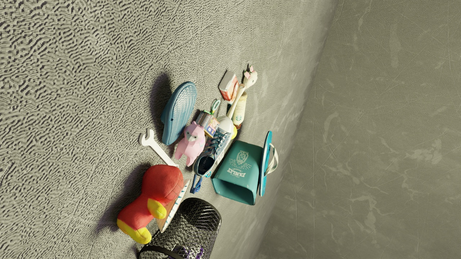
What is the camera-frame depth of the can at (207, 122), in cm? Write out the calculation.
Opposite edges: (199, 113), (215, 131)
Physical size across the line of sight ≈ 8.1 cm
Size in pixels = √((215 − 199)² + (131 − 113)²) = 24 px
Focal length ≈ 330 px
Distance = focal length × physical size ÷ size in pixels = 330 × 8.1 ÷ 24 = 111.4 cm
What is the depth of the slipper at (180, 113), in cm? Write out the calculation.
Opposite edges: (193, 82), (162, 142)
Physical size across the line of sight ≈ 17.9 cm
Size in pixels = √((193 − 162)² + (142 − 82)²) = 68 px
Distance = focal length × physical size ÷ size in pixels = 330 × 17.9 ÷ 68 = 86.9 cm
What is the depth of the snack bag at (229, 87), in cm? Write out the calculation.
Opposite edges: (235, 74), (223, 98)
Physical size across the line of sight ≈ 9.9 cm
Size in pixels = √((235 − 223)² + (98 − 74)²) = 27 px
Distance = focal length × physical size ÷ size in pixels = 330 × 9.9 ÷ 27 = 121.0 cm
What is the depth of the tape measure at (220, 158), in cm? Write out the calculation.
Opposite edges: (224, 151), (216, 163)
Physical size across the line of sight ≈ 6.3 cm
Size in pixels = √((224 − 216)² + (163 − 151)²) = 14 px
Distance = focal length × physical size ÷ size in pixels = 330 × 6.3 ÷ 14 = 148.5 cm
